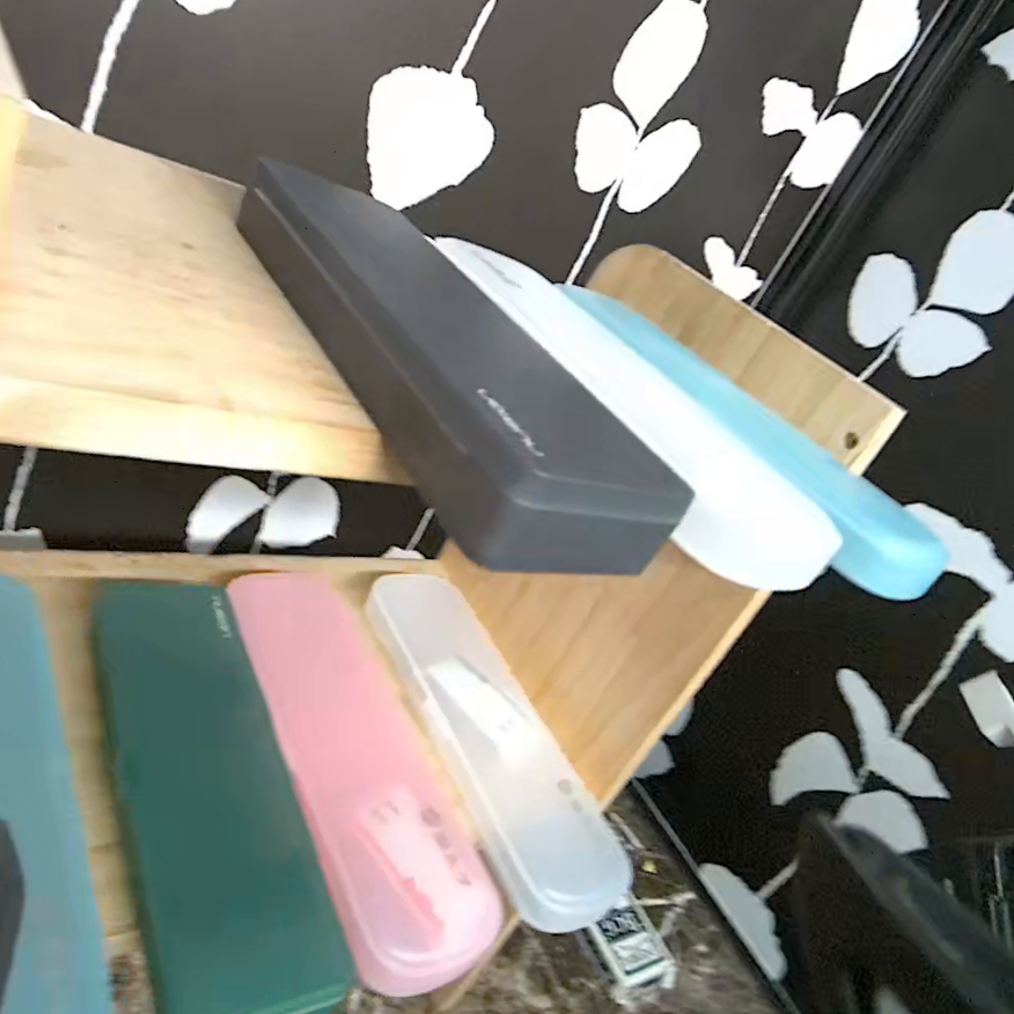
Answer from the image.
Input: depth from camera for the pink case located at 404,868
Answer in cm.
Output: About 34.3 centimeters.
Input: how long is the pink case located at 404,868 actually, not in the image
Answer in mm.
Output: About 213 millimeters.
